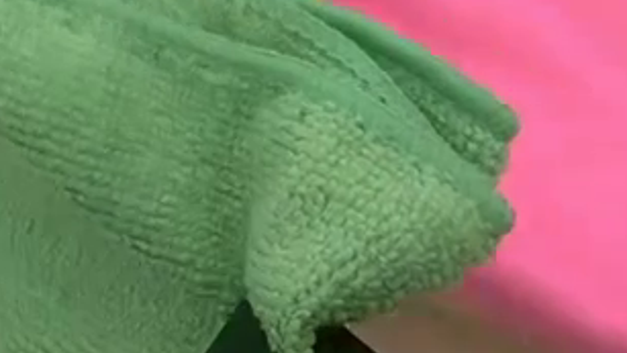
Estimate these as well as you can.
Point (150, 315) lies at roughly 12.2 cm from the camera.
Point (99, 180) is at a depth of 11.6 cm.
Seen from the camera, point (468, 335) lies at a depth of 23.6 cm.
